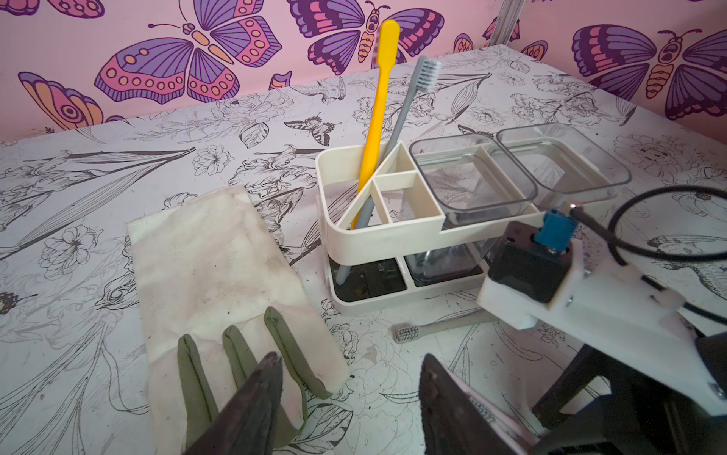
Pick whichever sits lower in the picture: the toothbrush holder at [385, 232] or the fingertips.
In the picture, the fingertips appear lower than the toothbrush holder at [385, 232].
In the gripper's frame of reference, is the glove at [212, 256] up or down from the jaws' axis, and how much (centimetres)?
The up/down move of the end effector in its own frame that lines it up with the glove at [212, 256] is 5.6 centimetres down.
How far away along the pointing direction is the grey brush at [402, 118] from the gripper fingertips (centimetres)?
14.2 centimetres.
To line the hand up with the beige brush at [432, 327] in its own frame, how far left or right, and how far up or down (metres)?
In the gripper frame, pointing the fingers straight at the beige brush at [432, 327] calls for a shift of 0.071 metres right and 0.089 metres down.
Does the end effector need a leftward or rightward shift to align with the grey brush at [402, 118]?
It's right for the grey brush at [402, 118].
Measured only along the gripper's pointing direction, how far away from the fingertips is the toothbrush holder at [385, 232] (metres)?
About 0.069 metres, forward only.
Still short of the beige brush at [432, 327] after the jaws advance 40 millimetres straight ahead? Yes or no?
Yes
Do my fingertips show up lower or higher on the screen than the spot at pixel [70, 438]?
The fingertips are higher in the picture.
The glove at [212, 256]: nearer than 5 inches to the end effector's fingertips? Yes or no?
No
